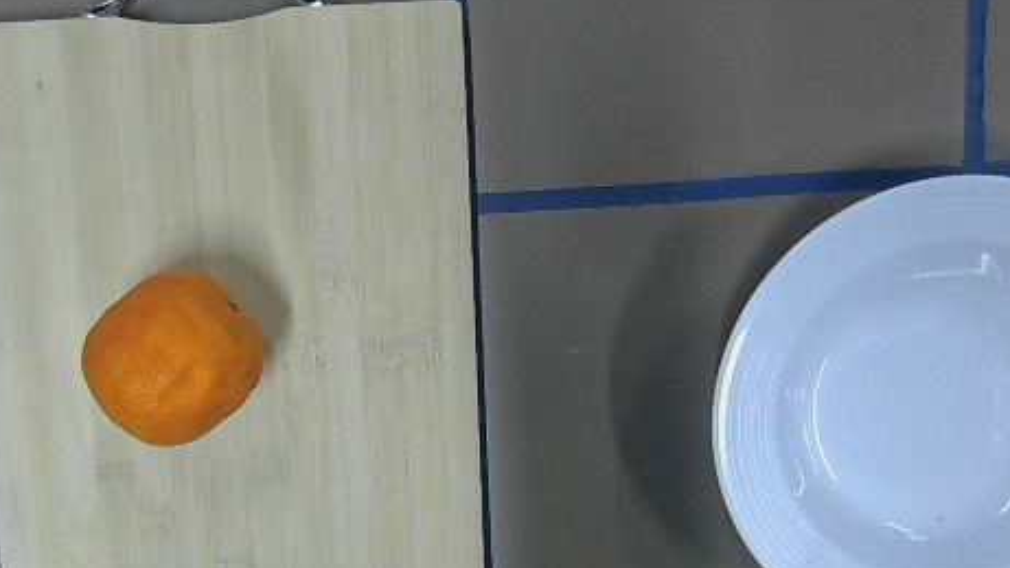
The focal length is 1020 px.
<question>I need the width of the orange @ (176,358).</question>
<answer>7.1 cm</answer>
